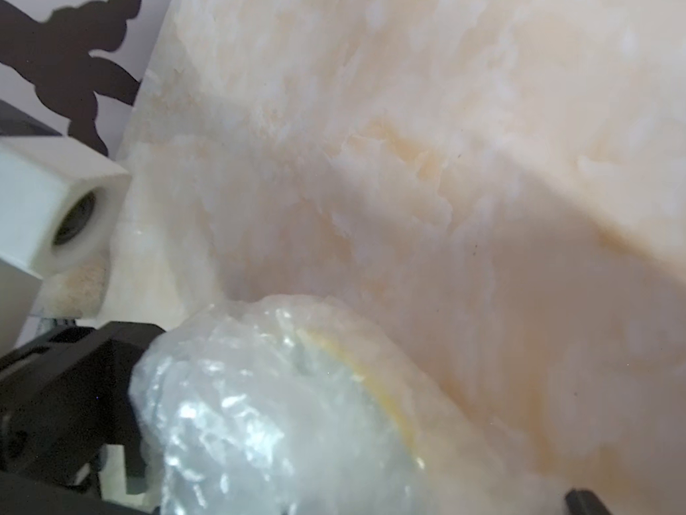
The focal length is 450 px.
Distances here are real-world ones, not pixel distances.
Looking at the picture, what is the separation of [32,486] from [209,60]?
31.2 centimetres

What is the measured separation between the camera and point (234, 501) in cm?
11.1

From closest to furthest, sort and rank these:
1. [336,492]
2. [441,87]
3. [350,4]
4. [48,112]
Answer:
[336,492] → [441,87] → [350,4] → [48,112]

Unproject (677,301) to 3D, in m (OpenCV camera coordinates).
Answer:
(0.085, 0.010, 0.097)

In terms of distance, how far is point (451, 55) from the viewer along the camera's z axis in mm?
174

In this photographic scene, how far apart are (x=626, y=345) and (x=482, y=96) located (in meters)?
0.096

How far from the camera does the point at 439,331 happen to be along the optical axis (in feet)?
0.512

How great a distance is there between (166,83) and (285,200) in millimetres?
253

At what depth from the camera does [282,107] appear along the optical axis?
0.274m

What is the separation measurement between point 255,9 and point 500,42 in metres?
0.220

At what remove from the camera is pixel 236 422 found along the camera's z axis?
4.39 inches

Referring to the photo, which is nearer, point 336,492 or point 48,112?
point 336,492

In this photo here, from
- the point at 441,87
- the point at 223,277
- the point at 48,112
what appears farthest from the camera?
the point at 48,112

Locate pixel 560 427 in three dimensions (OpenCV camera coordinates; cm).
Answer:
(6.2, 4.6, 11.6)

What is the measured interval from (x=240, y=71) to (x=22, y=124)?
0.194m

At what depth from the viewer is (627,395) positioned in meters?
0.103

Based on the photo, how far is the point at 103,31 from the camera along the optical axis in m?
0.522

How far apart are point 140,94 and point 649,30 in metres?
0.479

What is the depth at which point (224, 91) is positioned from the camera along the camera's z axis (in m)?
0.342

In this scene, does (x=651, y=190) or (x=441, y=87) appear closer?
(x=651, y=190)

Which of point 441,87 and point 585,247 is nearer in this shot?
point 585,247

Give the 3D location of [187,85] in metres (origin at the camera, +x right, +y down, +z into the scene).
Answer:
(-0.118, -0.128, 0.403)

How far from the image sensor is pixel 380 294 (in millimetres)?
183
